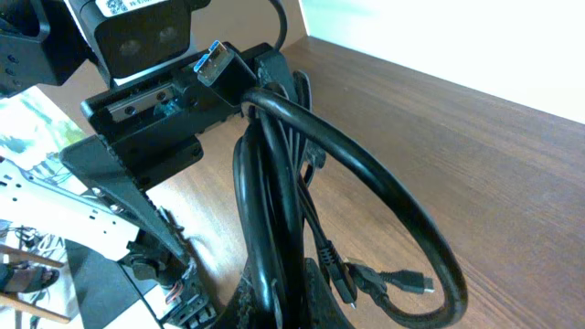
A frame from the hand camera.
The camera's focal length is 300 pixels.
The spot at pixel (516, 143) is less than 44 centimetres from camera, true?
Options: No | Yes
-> No
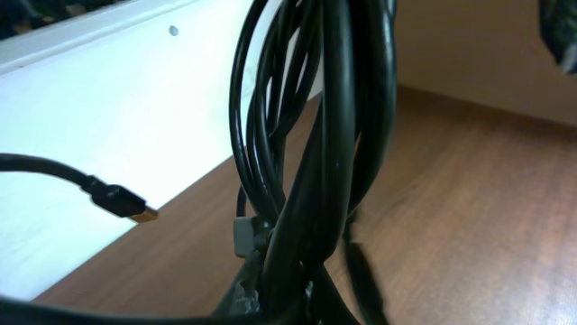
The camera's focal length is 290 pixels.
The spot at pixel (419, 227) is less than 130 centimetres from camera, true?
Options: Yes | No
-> Yes
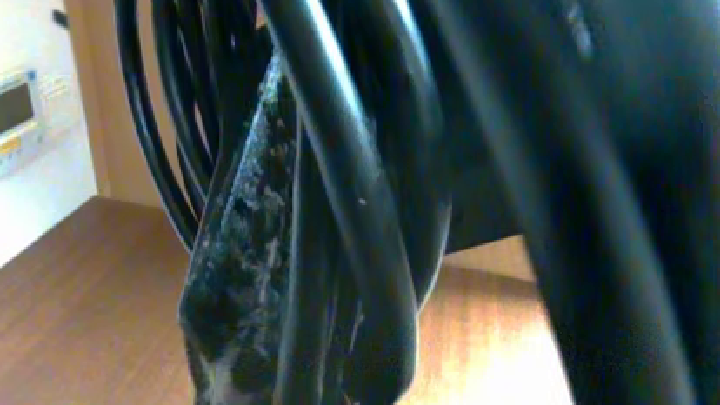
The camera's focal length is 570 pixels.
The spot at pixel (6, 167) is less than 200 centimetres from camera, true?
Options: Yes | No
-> Yes
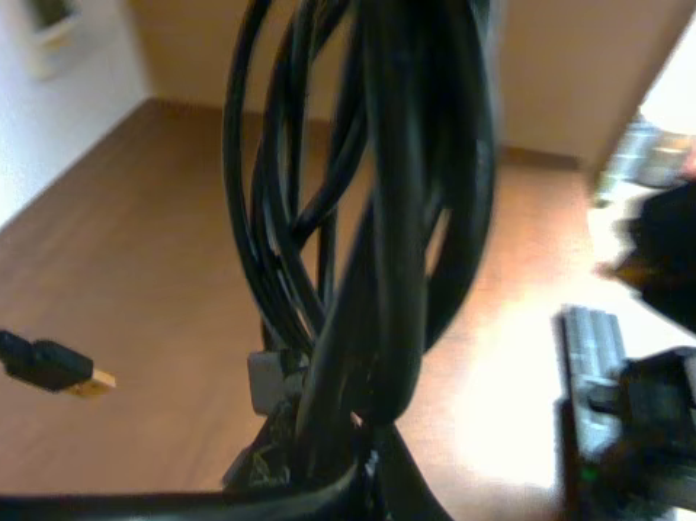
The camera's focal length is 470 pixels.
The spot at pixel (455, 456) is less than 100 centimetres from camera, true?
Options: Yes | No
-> Yes
